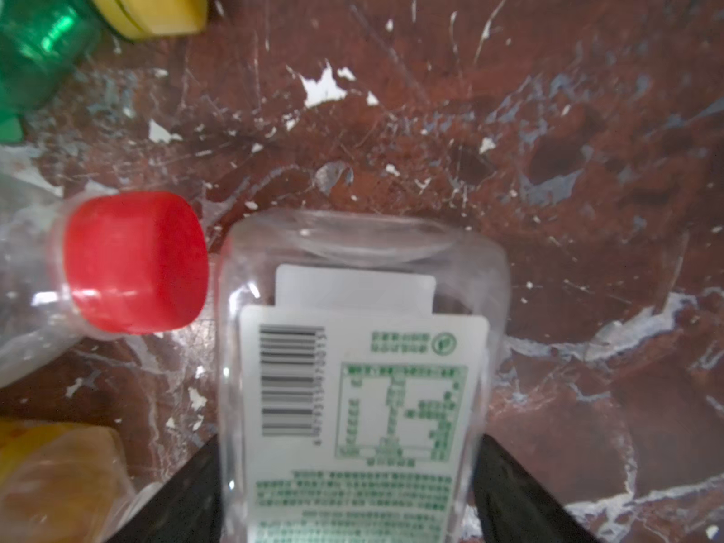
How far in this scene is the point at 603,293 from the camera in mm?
112

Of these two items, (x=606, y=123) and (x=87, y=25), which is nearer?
(x=87, y=25)

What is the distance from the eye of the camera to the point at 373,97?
0.09 metres

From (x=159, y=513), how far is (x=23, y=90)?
100 millimetres

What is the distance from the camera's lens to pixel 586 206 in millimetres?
103

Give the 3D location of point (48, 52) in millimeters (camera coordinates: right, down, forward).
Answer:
(-76, -50, 71)

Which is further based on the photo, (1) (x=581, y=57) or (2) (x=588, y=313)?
(2) (x=588, y=313)

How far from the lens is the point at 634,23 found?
0.295 feet

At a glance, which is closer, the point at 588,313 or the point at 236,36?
the point at 236,36

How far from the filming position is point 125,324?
6.4 centimetres

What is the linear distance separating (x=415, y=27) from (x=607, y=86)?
59 millimetres

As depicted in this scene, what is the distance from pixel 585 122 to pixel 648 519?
0.543ft

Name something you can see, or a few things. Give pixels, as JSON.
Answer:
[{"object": "white-labelled bottle", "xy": [361, 377]}]

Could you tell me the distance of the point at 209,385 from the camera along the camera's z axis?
112 millimetres

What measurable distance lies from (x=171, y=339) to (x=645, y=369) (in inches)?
6.97

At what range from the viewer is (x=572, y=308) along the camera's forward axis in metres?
0.11

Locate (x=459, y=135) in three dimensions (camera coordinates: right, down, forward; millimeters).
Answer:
(29, -38, 95)

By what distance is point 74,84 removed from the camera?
0.08 m
